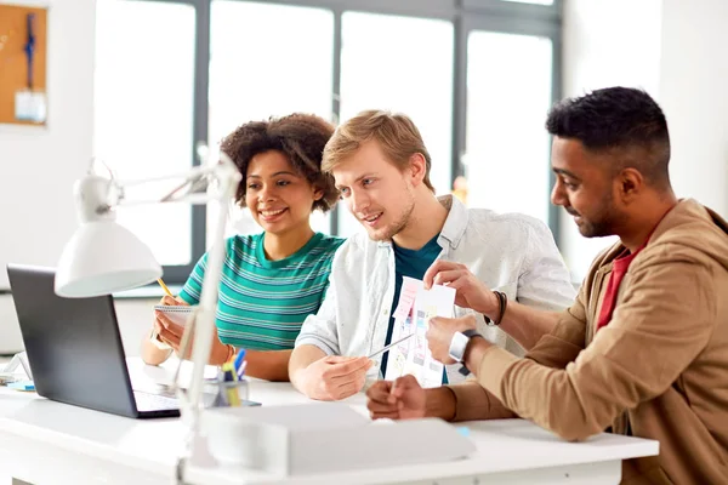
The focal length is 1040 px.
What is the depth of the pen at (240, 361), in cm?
185.3
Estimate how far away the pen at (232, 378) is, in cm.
179.6
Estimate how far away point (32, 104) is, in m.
4.355
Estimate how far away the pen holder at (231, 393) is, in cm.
179.0
